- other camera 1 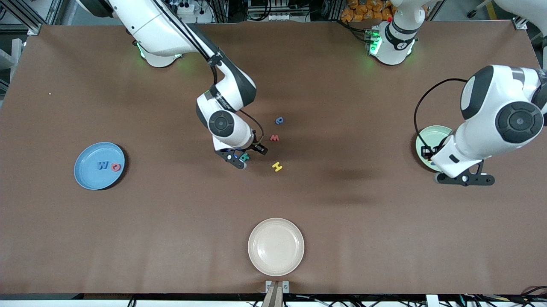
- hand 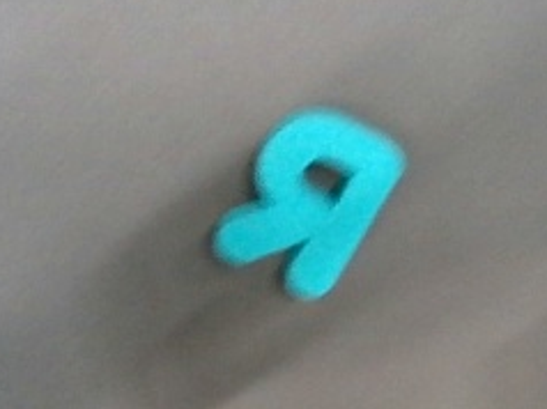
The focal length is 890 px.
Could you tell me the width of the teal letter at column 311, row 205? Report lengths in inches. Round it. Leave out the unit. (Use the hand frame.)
1
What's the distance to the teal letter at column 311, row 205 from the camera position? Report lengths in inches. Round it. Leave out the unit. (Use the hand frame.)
7
